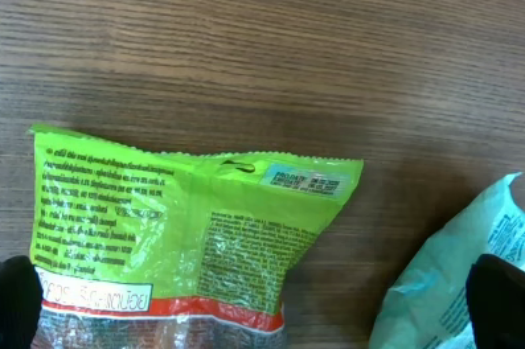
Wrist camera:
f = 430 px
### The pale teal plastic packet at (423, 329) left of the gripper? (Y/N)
N.

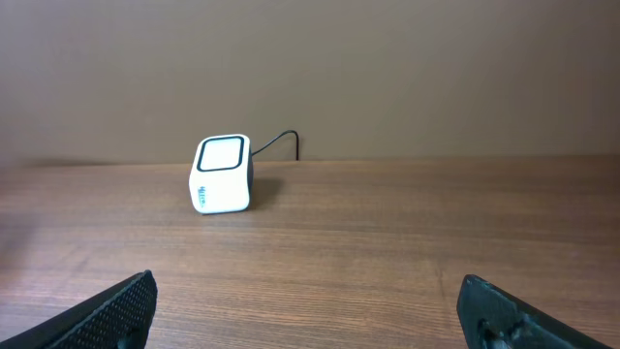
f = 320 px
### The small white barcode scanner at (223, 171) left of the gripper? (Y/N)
Y.

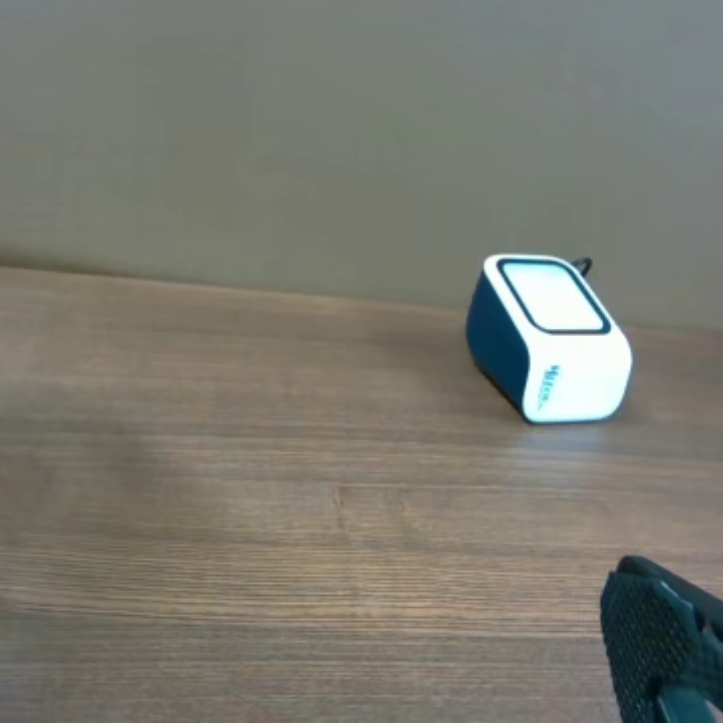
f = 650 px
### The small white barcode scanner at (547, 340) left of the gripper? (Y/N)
N.

